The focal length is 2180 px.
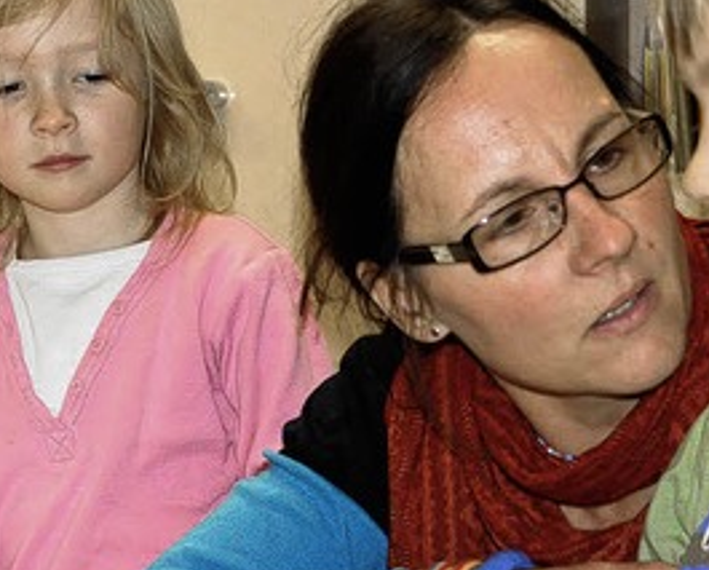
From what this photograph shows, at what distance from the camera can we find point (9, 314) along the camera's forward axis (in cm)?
214

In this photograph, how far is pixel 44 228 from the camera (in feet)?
7.06

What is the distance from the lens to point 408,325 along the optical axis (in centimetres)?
157

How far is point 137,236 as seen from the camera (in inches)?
85.1

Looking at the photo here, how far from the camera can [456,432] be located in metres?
1.56

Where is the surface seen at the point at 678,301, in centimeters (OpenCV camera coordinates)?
(21, 1, 144)

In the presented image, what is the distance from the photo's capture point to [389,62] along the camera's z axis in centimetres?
150

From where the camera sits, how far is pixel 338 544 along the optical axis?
156 cm

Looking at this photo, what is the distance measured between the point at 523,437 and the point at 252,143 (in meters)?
1.27

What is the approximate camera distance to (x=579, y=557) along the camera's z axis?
1.51 m

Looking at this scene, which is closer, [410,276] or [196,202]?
[410,276]

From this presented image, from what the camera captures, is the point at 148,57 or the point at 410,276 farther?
the point at 148,57

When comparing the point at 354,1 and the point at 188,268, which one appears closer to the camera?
the point at 354,1

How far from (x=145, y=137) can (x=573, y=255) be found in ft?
2.65

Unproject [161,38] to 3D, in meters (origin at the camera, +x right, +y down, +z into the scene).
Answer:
(-0.19, -0.24, 2.12)

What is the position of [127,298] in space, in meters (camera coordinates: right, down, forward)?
(-0.22, 0.01, 2.10)

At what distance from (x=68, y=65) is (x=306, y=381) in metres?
0.37

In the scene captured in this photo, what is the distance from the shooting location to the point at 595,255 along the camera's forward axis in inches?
55.7

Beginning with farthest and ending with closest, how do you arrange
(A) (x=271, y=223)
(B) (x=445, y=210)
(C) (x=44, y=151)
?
1. (A) (x=271, y=223)
2. (C) (x=44, y=151)
3. (B) (x=445, y=210)

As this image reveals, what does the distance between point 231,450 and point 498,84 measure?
717 millimetres

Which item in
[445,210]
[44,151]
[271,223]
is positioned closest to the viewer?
[445,210]

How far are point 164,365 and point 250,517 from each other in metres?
0.53

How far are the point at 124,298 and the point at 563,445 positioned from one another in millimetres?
679
